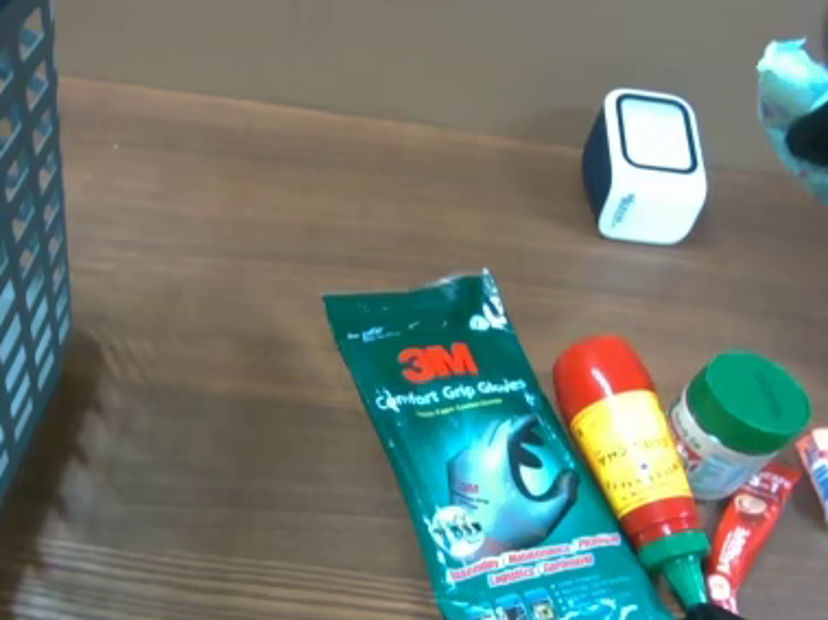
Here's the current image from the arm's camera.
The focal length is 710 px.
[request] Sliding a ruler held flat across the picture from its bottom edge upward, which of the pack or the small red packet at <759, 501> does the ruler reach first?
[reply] the pack
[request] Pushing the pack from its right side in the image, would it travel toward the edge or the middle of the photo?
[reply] the middle
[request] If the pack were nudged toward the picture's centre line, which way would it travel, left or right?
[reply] left
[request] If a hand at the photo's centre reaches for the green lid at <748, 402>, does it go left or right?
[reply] right
